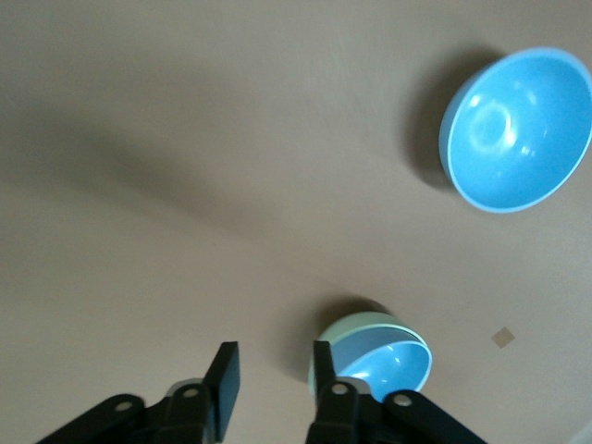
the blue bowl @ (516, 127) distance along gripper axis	18 cm
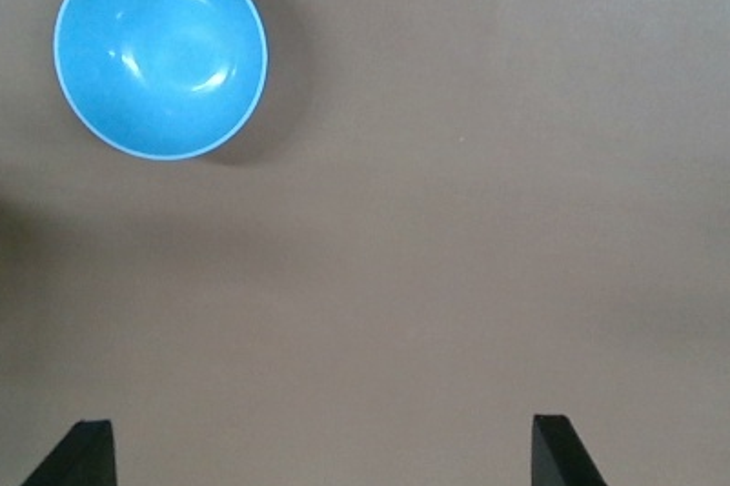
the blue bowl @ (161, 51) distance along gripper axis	33 cm
